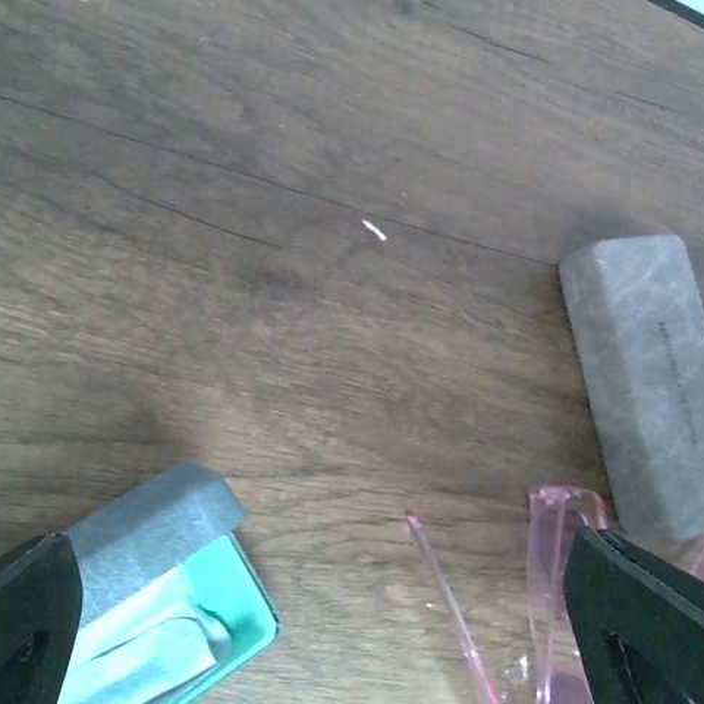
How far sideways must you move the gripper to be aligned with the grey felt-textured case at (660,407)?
right by 176 mm
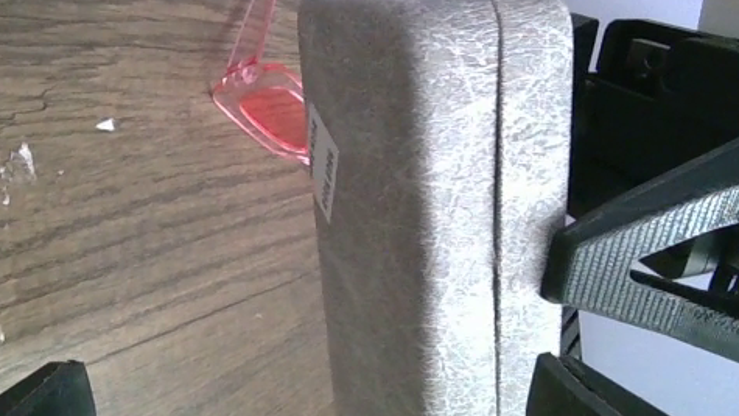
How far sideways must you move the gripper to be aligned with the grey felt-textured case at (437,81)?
right by 21 mm
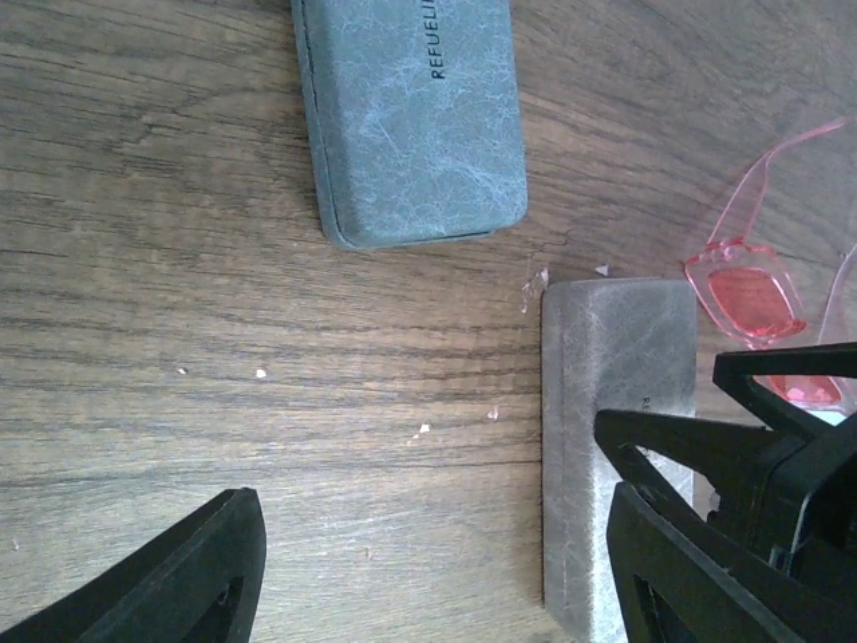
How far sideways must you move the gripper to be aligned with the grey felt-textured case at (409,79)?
left by 8 mm
